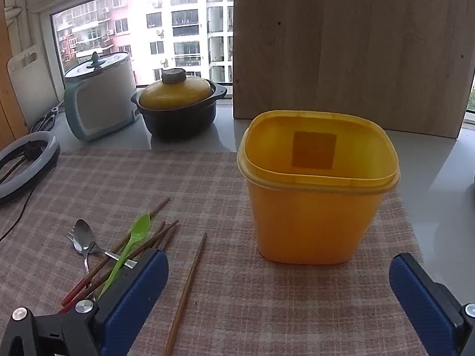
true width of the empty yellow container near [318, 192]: 12.5cm.
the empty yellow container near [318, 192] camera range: 20.6cm.
